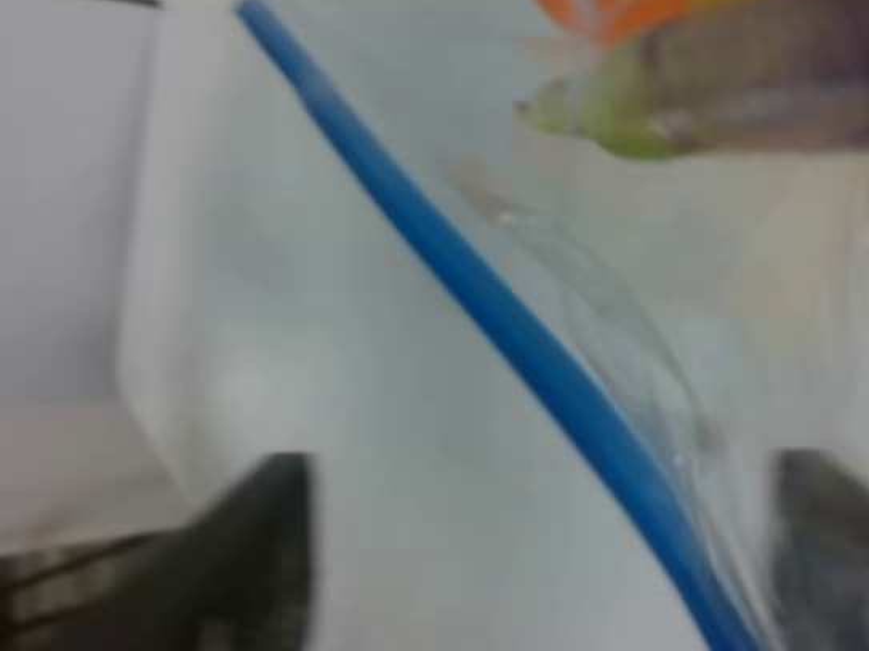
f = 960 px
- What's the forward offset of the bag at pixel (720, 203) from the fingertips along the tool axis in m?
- 0.21 metres.
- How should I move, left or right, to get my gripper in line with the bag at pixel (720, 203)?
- The answer is right.
